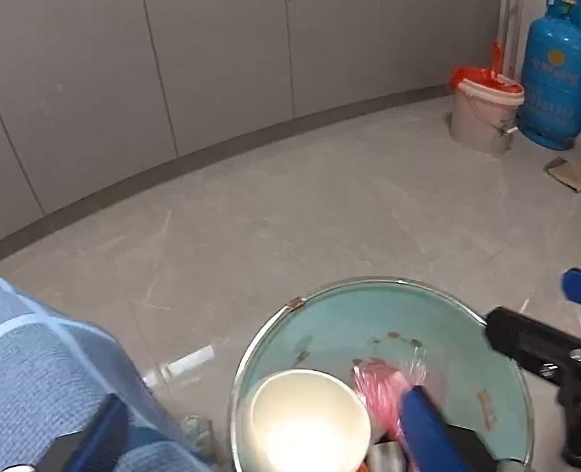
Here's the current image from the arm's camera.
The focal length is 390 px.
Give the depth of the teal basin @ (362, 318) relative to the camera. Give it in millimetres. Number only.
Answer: 328
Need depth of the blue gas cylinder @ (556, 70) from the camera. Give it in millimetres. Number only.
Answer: 1132
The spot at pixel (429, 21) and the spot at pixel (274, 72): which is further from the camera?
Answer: spot at pixel (429, 21)
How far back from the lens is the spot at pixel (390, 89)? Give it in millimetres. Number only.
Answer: 1451
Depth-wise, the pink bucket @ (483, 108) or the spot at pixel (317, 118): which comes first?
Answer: pink bucket @ (483, 108)
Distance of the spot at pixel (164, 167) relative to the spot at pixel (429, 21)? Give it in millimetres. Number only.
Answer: 1158
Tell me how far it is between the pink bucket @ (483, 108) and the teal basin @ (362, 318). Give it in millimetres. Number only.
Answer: 1132
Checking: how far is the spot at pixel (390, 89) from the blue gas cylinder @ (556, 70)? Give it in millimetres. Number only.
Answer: 681
